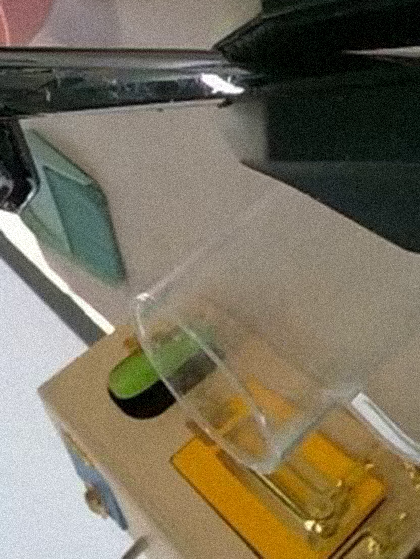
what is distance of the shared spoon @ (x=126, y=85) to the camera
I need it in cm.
9.4cm

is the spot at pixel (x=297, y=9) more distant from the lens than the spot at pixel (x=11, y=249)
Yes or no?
no

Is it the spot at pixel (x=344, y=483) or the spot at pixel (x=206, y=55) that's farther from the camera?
the spot at pixel (x=344, y=483)

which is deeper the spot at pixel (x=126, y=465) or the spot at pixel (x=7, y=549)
the spot at pixel (x=7, y=549)

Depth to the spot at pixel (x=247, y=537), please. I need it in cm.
45.8cm

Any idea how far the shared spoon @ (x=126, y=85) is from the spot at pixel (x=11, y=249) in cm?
105.7cm

